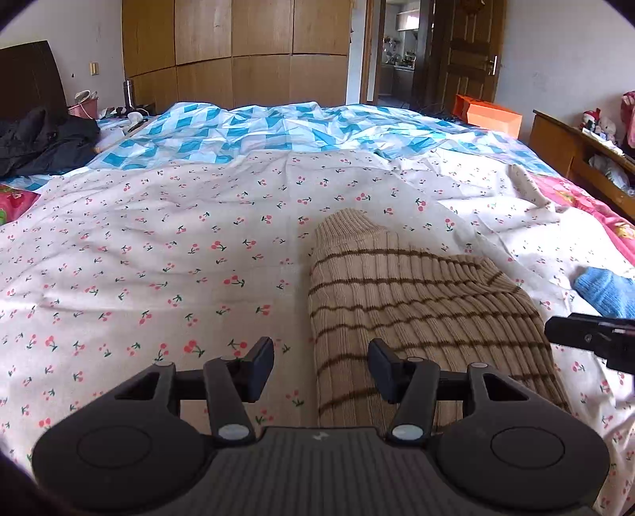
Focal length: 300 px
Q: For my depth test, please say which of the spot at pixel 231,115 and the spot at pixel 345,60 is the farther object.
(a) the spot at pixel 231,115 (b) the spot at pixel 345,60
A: (b)
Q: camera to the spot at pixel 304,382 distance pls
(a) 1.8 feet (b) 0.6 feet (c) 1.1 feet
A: (b)
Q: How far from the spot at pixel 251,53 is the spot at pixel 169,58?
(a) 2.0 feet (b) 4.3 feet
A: (a)
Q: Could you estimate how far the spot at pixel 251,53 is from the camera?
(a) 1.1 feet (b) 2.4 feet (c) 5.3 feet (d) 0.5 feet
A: (c)
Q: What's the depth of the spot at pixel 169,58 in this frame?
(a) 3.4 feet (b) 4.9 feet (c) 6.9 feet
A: (b)
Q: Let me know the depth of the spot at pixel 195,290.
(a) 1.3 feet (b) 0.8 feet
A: (b)
